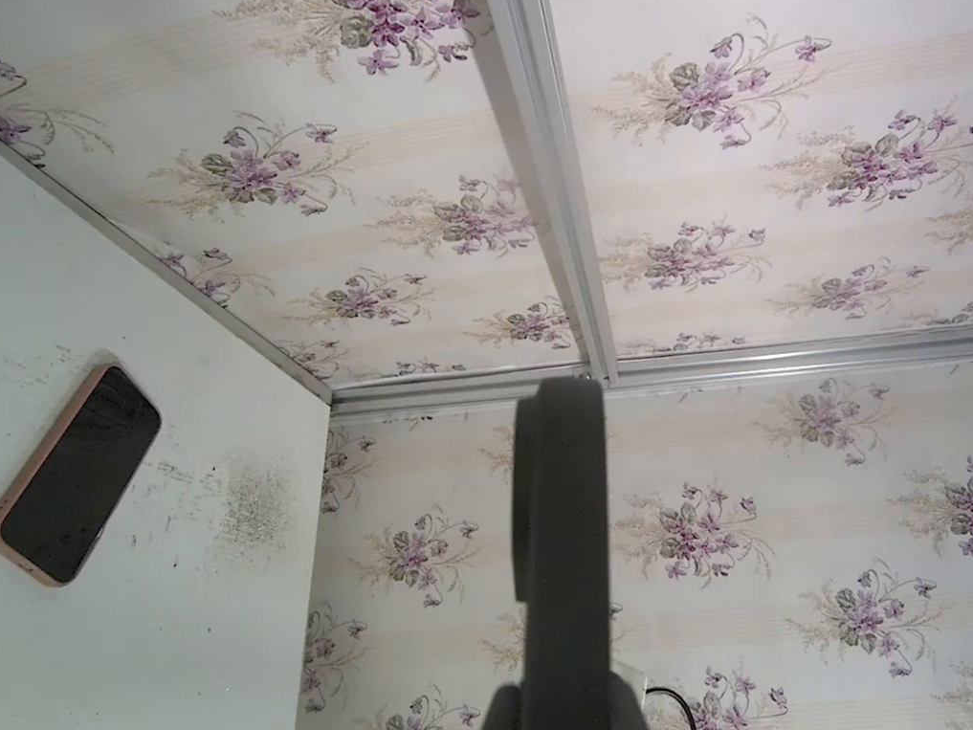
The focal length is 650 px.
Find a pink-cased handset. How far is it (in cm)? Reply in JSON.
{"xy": [76, 473], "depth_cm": 47.6}
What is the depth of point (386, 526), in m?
0.902
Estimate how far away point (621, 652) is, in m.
0.808
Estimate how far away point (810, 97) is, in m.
0.527
